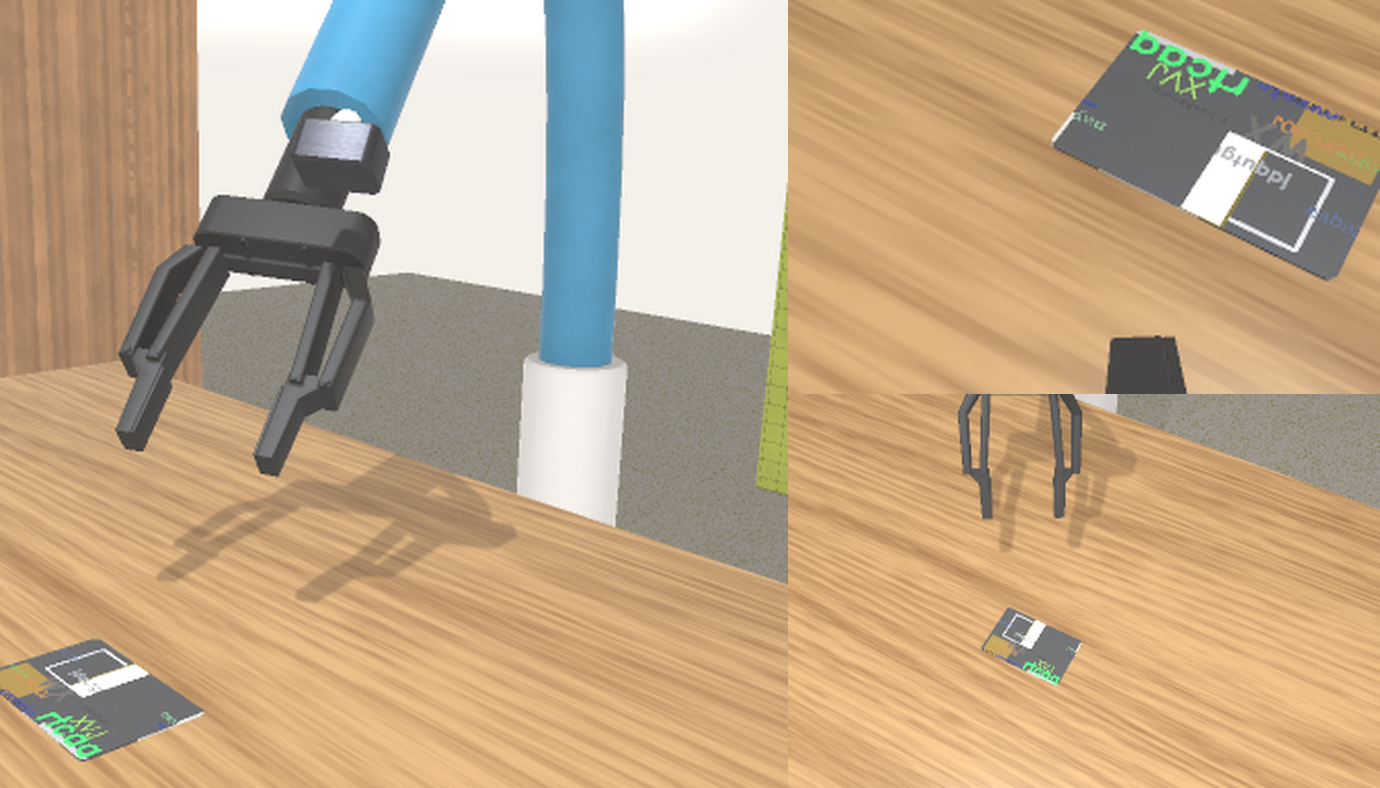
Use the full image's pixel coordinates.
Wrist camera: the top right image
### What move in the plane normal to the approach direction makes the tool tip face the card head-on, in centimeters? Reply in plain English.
The end effector points straight at the card after shifting 0.3 cm left and 1.0 cm up.

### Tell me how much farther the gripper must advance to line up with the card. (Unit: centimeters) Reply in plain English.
Along the gripper's pointing direction, the card lies ahead of the fingertips by 12.1 cm.

